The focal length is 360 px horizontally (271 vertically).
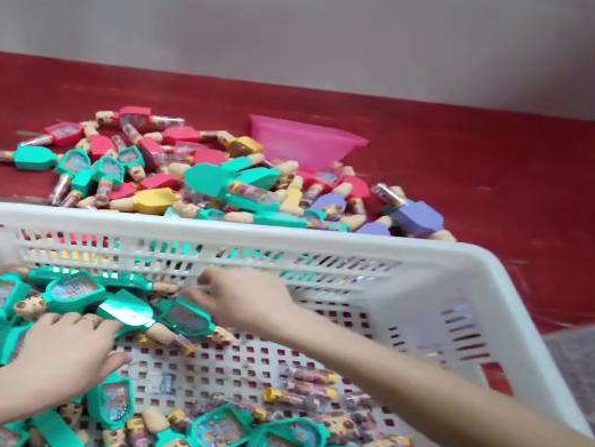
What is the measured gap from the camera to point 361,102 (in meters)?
1.062

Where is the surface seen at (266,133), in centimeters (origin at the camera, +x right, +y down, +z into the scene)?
(-6.6, -21.6, 78.5)

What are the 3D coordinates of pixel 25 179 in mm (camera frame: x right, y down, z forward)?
(-470, -132, 581)

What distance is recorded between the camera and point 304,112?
1023mm

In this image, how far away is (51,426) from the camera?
25.4cm

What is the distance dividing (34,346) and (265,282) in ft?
0.742

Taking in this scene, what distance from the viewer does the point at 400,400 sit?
299 mm

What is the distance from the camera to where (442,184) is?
0.990 meters

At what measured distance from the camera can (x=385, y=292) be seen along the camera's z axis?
58.3 centimetres

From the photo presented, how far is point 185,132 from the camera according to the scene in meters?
0.795

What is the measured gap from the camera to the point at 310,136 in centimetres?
79.2

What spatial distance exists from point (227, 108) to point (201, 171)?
20.05 inches

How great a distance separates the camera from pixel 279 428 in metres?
0.371

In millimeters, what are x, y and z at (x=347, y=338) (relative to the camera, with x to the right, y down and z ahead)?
(43, 125, 328)
